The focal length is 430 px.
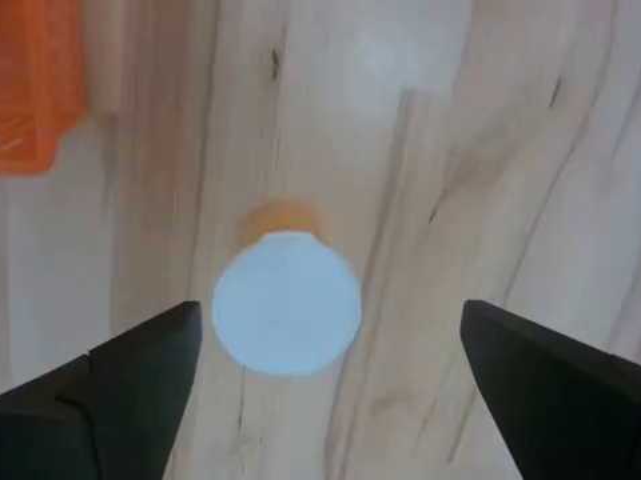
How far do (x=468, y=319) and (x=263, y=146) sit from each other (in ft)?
0.36

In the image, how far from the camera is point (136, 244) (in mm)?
183

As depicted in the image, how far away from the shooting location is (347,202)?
0.19 metres

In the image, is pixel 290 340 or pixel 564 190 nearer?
pixel 290 340

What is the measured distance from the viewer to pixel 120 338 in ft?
0.26

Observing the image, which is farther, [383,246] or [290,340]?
[383,246]

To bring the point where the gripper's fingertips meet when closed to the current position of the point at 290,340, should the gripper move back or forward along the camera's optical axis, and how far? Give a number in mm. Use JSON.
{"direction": "forward", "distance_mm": 21}

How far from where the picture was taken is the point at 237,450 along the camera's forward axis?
22.0cm

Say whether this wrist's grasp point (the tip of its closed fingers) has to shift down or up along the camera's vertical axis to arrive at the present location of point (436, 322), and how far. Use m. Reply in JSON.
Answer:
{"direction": "down", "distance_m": 0.021}

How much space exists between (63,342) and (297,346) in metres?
0.13

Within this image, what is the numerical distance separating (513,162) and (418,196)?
44mm

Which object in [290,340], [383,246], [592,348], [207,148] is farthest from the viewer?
[383,246]

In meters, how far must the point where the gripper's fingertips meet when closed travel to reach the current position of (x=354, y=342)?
0.11

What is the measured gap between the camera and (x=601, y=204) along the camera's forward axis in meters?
0.21

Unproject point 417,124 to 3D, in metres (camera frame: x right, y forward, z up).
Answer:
(0.040, 0.185, 0.048)

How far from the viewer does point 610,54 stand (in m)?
0.19

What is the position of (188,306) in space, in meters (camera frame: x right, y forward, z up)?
(-0.031, 0.099, -0.015)

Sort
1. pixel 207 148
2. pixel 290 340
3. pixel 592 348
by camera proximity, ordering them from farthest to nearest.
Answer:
pixel 207 148 → pixel 290 340 → pixel 592 348

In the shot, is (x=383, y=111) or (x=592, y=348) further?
(x=383, y=111)

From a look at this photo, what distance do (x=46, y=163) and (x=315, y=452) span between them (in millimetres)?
189

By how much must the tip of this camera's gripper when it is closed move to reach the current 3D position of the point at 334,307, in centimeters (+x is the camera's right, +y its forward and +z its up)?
(0.1, 2.0, -0.1)

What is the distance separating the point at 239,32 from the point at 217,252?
0.09 m

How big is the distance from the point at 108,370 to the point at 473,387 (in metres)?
0.20

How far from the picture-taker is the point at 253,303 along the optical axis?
4.95 inches

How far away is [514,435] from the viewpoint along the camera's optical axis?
0.287ft

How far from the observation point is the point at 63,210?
17.5cm

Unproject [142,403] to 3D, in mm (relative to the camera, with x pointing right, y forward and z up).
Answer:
(-31, 72, -28)
